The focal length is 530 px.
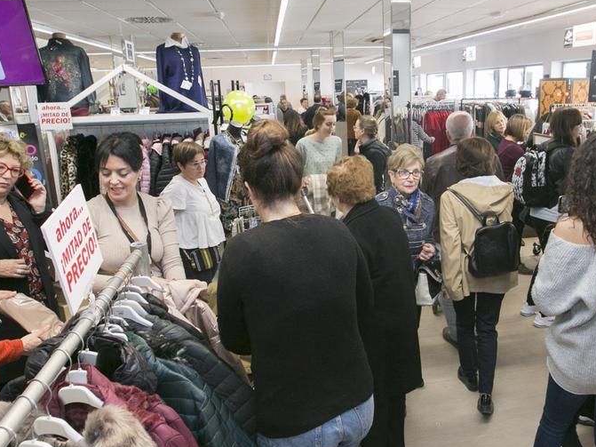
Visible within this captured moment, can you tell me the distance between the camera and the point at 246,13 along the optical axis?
9922 millimetres

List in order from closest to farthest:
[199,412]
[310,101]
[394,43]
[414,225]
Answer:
[199,412]
[414,225]
[394,43]
[310,101]

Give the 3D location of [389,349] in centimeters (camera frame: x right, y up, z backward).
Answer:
(42, -58, -239)

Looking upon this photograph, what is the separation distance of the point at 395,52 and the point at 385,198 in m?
4.51

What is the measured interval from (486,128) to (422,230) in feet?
14.8

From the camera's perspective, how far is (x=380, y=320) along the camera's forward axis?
7.65ft

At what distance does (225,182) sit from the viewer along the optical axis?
4.20 metres

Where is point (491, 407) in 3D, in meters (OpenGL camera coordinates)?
(1.16, -1.10, -3.07)

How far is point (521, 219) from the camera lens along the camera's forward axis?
4.22 m

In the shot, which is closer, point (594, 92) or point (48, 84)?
point (48, 84)

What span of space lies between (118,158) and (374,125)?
332cm

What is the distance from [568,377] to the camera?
1.94 meters

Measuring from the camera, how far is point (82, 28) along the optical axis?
1123 centimetres

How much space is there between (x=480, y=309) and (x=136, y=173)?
204 cm

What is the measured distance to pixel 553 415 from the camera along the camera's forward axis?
2075 millimetres

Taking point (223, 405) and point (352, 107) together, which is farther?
point (352, 107)

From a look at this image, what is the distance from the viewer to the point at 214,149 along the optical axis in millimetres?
4168

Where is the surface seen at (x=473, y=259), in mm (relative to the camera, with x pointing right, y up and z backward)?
(967, -195, -2823)

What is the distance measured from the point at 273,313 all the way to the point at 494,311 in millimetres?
1981

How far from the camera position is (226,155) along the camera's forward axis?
4140 millimetres

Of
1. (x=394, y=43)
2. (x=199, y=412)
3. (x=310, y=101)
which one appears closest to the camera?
(x=199, y=412)

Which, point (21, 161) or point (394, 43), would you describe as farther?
point (394, 43)

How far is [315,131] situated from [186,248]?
2.75 m
